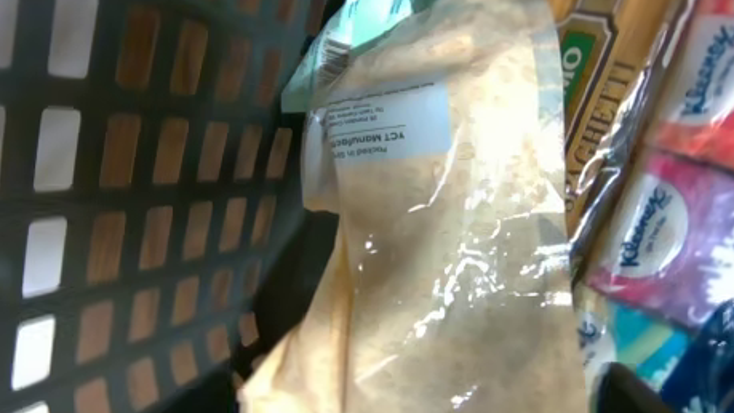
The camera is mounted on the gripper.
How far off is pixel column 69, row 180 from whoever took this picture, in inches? around 7.4 inches
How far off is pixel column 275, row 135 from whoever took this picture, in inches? around 10.9 inches
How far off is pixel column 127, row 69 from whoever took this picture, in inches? around 7.7 inches
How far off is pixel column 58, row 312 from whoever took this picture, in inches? around 7.8 inches
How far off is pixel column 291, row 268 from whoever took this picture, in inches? around 12.5 inches
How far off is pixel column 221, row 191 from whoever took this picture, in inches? around 10.0 inches
